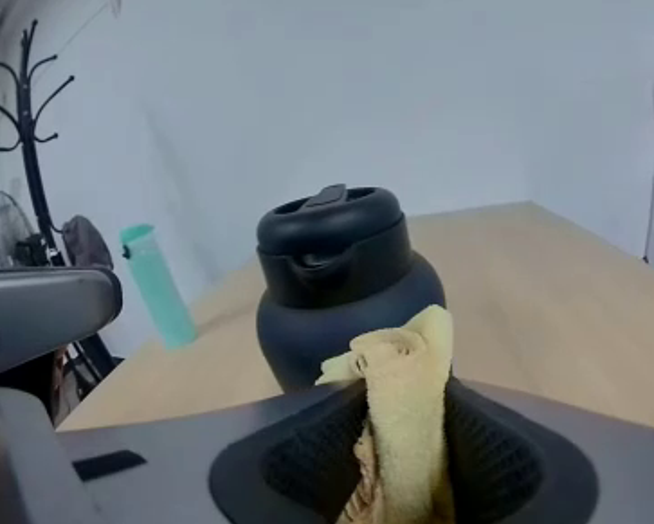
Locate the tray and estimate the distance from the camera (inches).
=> I don't see any tray in this image.
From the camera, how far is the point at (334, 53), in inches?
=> approximately 33.7 in
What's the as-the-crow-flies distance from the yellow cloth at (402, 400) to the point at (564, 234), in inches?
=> approximately 27.1 in
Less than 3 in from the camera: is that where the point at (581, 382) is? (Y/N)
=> N
